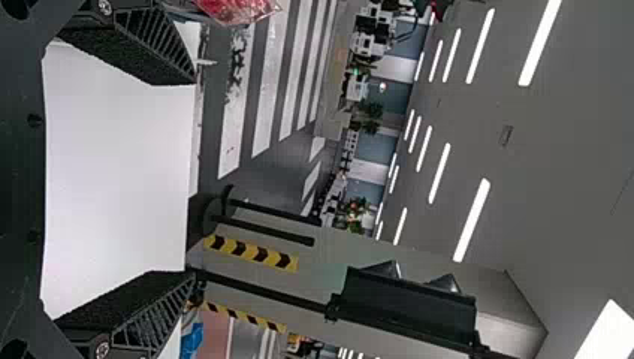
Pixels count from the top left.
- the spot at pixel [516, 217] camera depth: 10.3 feet
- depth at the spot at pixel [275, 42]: 10.6 feet
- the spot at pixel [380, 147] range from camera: 49.9 feet
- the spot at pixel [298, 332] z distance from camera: 9.0 feet
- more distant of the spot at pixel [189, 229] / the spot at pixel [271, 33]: The spot at pixel [271, 33]
